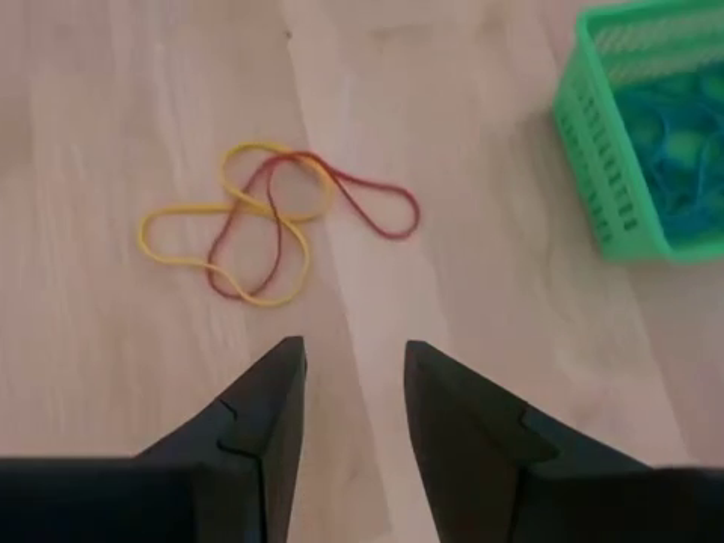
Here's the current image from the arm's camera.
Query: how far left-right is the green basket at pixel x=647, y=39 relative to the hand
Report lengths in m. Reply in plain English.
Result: The lateral move that lines the hand up with the green basket at pixel x=647, y=39 is 0.144 metres right.
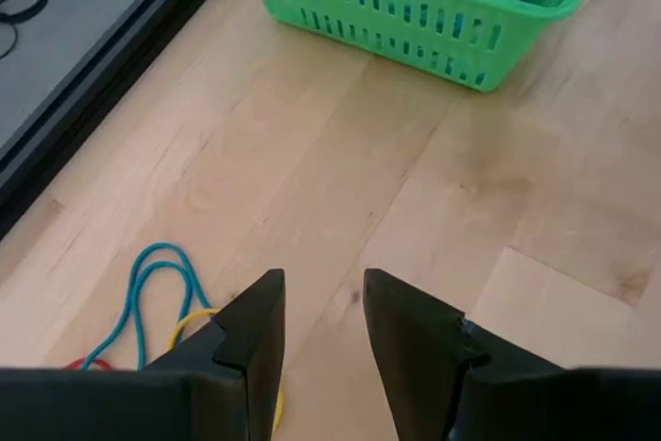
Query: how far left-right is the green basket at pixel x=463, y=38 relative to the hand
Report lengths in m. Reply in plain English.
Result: The lateral move that lines the hand up with the green basket at pixel x=463, y=38 is 0.058 metres right.
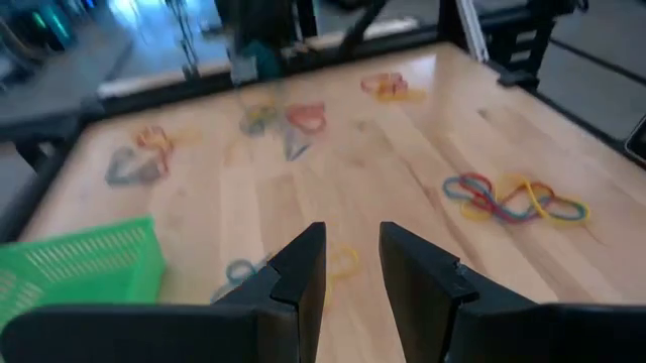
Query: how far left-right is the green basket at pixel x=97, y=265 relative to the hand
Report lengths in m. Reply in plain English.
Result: The lateral move that lines the hand up with the green basket at pixel x=97, y=265 is 0.249 metres left.
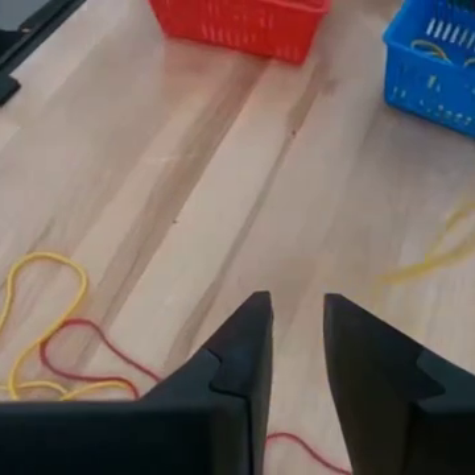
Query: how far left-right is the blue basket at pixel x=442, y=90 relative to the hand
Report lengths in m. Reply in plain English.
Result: The lateral move that lines the hand up with the blue basket at pixel x=442, y=90 is 0.114 metres right.
